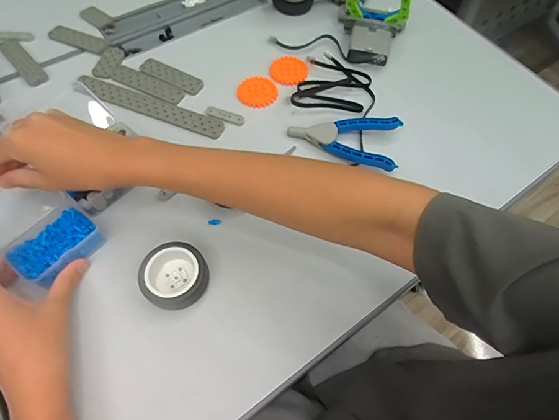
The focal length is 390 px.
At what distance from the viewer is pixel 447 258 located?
0.248 metres

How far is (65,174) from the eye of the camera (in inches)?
13.35

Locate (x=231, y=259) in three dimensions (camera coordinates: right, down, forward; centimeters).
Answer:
(-4.7, 4.9, 39.8)

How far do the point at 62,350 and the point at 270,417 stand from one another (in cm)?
24.8

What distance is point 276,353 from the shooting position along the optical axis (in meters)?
0.363

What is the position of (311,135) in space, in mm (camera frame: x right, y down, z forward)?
(38, -88, 452)

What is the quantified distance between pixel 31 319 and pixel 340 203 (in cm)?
25.9

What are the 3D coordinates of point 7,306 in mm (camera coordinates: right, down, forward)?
(-212, 75, 324)

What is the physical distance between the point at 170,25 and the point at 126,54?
0.270 feet

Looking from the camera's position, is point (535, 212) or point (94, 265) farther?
point (535, 212)

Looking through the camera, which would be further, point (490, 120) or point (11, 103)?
point (490, 120)

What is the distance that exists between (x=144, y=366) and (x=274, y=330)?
0.115 m

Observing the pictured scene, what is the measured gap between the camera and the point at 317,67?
51.7 centimetres

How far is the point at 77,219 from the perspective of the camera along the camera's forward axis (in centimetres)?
39.4

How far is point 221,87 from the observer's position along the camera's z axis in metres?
0.503

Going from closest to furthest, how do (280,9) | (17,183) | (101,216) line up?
(17,183)
(101,216)
(280,9)

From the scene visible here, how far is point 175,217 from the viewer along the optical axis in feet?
1.381

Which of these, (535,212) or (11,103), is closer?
(11,103)

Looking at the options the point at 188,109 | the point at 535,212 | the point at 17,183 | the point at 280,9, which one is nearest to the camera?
the point at 17,183

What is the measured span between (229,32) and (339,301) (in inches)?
15.92

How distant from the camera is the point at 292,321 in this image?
0.375 meters

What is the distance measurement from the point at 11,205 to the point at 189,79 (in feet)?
0.805

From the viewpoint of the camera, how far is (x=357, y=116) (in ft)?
1.557
